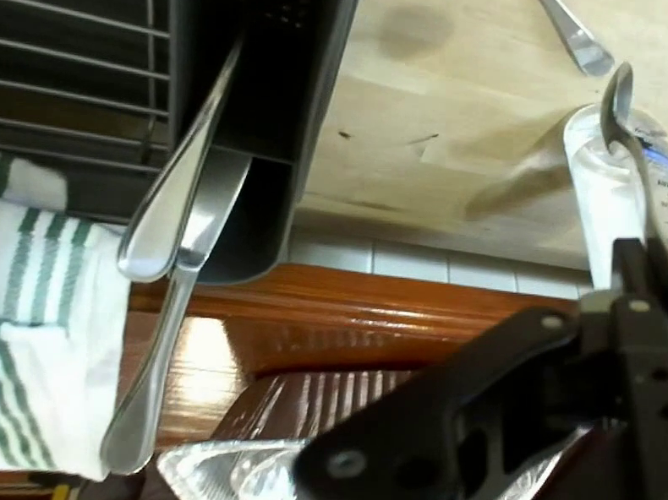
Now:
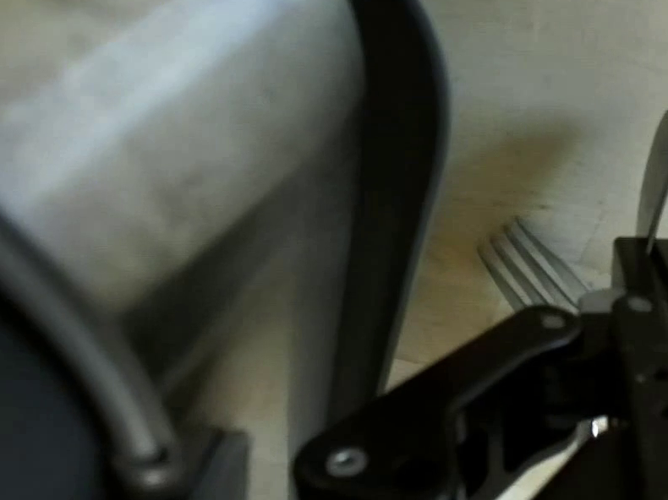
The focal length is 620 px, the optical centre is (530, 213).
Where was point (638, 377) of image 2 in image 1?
on the gripper
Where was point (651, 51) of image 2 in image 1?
out of view
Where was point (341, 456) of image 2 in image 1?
on the gripper
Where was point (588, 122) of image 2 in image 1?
out of view
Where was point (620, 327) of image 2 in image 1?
on the gripper
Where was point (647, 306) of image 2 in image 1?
on the gripper
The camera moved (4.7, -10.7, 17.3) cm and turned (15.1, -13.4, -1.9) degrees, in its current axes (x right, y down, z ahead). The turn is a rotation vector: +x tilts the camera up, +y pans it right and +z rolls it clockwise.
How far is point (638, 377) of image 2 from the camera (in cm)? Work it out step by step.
Match in image 1: it moves with the camera, so can't triangulate
Depth ≈ 9.6 cm
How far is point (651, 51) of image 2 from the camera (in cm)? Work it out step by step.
Match in image 1: out of view, so can't triangulate
Depth ≈ 15.3 cm
